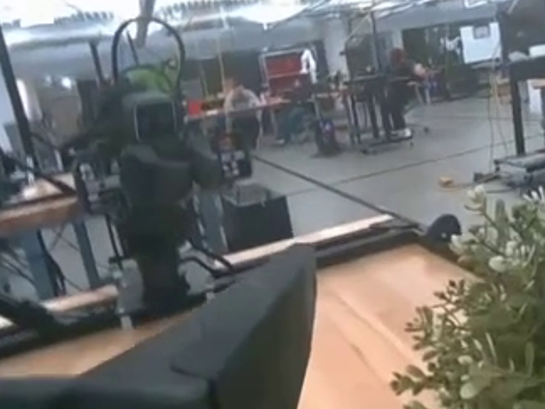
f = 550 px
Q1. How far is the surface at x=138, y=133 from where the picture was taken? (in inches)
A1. It's roughly 24.7 in from the lens.

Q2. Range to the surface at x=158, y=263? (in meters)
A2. 0.765 m from the camera.

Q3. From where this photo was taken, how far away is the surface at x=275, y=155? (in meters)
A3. Roughly 5.300 m from the viewpoint.

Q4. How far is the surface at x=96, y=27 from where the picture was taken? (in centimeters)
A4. Depth: 485.6 cm.

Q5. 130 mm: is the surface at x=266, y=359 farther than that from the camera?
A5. no

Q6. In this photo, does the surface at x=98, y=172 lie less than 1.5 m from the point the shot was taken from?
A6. yes

